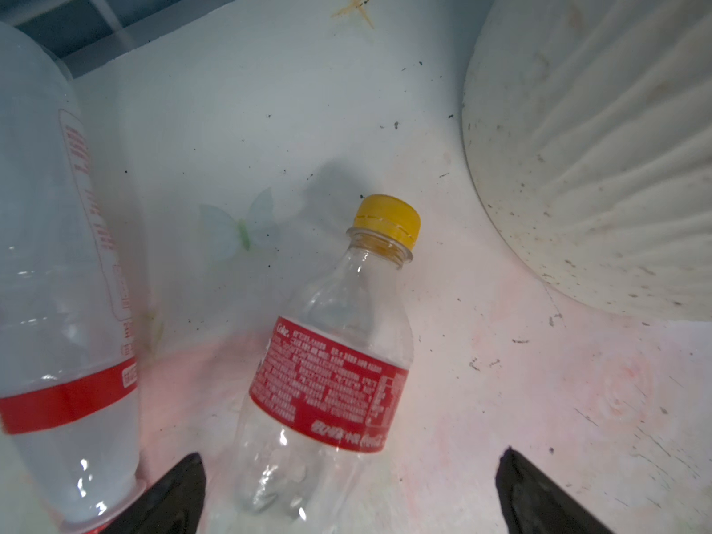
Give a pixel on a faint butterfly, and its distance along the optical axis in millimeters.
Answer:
(239, 226), 167 millimeters

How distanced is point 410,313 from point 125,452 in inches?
5.86

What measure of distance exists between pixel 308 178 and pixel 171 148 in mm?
77

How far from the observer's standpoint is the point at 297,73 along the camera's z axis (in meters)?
0.183

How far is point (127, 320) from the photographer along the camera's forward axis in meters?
0.134

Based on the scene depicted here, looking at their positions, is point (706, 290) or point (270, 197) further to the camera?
point (270, 197)

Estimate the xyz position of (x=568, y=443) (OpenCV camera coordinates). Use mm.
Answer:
(122, 95, 168)

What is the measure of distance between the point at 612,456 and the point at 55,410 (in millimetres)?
276

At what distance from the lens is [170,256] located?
0.160m

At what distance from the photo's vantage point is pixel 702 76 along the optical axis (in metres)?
0.077

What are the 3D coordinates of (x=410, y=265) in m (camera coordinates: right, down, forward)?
(0.031, 0.000, 0.173)

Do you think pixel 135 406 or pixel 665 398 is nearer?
pixel 135 406

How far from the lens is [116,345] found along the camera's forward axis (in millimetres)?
126

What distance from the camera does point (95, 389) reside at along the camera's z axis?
4.59 inches

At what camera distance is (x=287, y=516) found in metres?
0.147

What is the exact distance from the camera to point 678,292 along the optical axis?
11.5 centimetres

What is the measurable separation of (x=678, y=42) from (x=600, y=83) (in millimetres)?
21

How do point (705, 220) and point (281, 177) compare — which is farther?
point (281, 177)
